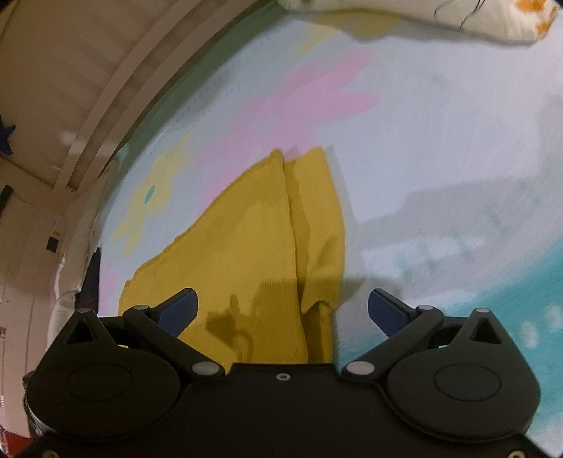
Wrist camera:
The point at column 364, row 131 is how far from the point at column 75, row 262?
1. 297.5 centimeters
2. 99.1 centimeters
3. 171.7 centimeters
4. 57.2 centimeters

2. 99.1 centimeters

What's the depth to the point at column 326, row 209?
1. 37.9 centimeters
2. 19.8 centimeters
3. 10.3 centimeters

2. 19.8 centimeters

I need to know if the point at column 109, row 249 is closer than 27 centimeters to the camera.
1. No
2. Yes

1. No

